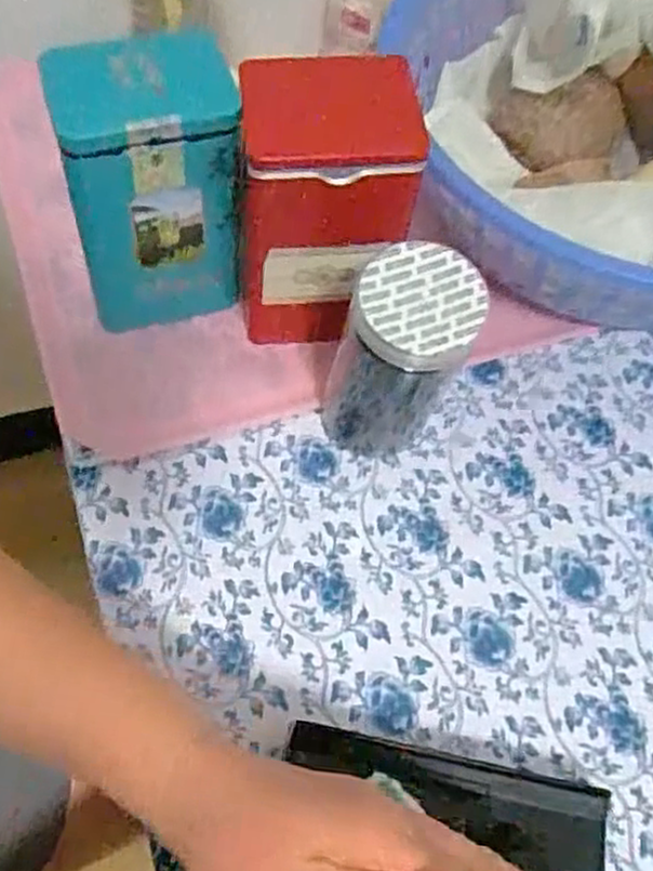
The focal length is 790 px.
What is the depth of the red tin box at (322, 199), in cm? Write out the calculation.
Edge pixels: (329, 55), (329, 342)
Physical size: about 15.2 cm
Size in pixels = 342 - 55 = 287 px
Depth = focal length * physical size / size in pixels = 790 * 15.2 / 287 = 41.8 cm
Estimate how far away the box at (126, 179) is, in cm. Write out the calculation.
Edge pixels: (128, 36), (198, 317)
Physical size: about 15.4 cm
Size in pixels = sqrt((198 - 128)^2 + (317 - 36)^2) = 290 px
Depth = focal length * physical size / size in pixels = 790 * 15.4 / 290 = 42.0 cm
